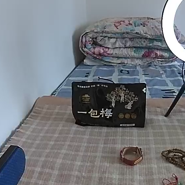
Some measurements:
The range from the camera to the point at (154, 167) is 458mm.
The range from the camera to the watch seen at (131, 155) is 508mm.
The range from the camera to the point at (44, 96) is 859mm.
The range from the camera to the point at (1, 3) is 541mm.
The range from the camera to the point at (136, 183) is 419mm.
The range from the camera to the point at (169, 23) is 500mm.
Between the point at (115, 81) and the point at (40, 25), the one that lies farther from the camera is the point at (115, 81).
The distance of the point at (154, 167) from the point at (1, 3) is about 635mm.
